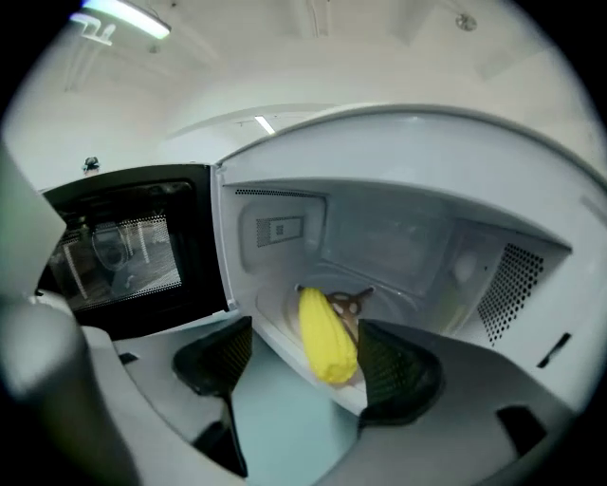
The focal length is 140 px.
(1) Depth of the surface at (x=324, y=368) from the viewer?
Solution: The surface at (x=324, y=368) sits about 10.5 cm away.
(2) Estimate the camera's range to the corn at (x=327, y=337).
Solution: The corn at (x=327, y=337) sits about 13.0 cm away.
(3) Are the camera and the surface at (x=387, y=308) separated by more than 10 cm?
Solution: Yes
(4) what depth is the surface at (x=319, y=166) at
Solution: Close to 7.6 cm.
